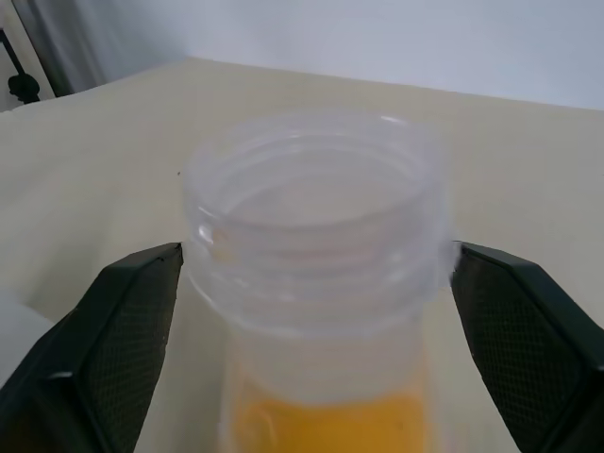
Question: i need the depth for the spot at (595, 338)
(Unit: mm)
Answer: Close to 59mm.

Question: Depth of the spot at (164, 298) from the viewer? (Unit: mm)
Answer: That's 87mm.

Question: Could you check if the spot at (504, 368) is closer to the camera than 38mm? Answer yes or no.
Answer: No.

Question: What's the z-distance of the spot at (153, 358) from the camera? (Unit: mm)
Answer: Somewhere near 80mm.

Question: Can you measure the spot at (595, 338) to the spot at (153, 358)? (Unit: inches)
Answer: Somewhere around 3.2in.

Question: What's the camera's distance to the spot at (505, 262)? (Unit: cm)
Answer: It's roughly 7.7cm from the lens.

